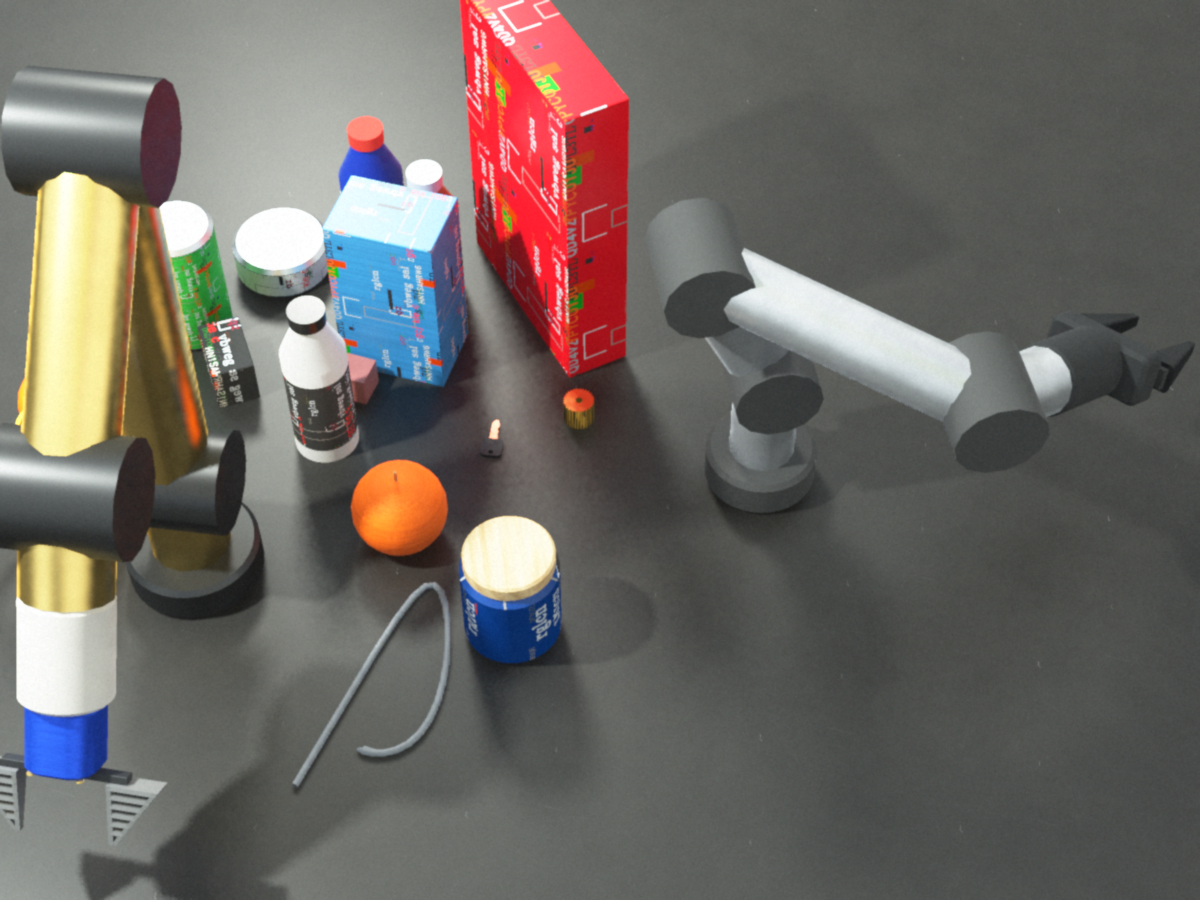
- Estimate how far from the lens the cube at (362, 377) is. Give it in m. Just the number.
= 1.67
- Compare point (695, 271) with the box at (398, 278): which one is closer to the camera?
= point (695, 271)
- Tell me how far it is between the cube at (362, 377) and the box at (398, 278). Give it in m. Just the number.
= 0.11
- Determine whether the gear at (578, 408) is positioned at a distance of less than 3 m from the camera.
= Yep
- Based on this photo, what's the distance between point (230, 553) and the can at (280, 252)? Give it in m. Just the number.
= 0.33
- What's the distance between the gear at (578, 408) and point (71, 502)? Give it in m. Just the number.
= 0.54
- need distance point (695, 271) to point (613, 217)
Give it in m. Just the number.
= 0.21
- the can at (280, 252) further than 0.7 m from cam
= Yep
